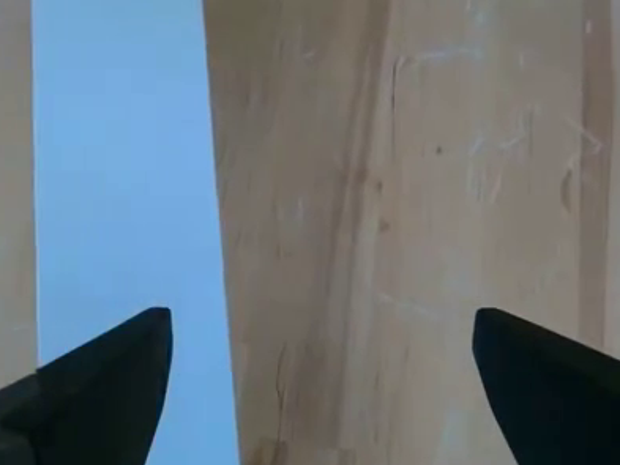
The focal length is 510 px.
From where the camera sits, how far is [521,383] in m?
0.091

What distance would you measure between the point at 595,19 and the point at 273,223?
7.11 inches

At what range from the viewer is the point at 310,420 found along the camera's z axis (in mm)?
185

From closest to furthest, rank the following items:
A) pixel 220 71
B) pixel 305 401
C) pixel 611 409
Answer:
pixel 611 409, pixel 305 401, pixel 220 71

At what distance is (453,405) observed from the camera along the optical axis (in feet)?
0.642

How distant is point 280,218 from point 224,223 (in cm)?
2.1

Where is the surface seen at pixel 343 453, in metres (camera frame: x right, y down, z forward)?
(0.012, 0.080, 0.184)

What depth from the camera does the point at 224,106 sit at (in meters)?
0.205

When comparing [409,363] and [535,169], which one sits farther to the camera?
[535,169]

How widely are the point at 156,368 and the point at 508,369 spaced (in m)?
0.064

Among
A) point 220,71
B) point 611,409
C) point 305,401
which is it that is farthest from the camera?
point 220,71

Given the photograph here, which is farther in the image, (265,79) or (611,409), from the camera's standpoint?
(265,79)

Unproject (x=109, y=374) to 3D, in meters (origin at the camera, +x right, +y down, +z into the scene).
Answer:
(-0.029, 0.021, 0.073)

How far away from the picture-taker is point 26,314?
17.4 cm

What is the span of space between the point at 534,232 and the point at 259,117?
0.122 metres

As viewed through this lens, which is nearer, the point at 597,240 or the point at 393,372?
the point at 393,372

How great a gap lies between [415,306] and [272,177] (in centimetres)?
7.5

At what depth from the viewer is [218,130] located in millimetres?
202

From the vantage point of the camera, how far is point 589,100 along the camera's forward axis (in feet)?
0.776

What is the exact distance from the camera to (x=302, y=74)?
0.214m

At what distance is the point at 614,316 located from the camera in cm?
21.6

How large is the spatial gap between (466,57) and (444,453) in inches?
6.48

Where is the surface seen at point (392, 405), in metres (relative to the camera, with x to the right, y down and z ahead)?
(0.030, 0.065, 0.191)
